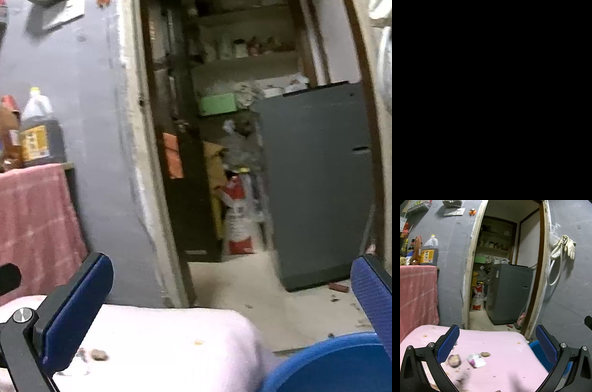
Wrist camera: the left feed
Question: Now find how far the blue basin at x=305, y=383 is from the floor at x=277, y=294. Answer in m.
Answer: 0.905m

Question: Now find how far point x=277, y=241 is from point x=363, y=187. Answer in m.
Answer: 0.430m

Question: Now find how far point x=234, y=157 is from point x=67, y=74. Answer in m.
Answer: 1.179m

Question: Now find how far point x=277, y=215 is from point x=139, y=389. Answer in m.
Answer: 0.958m

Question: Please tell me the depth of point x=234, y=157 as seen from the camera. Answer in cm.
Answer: 174.4cm

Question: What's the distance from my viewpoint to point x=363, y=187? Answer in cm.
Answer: 102.7cm

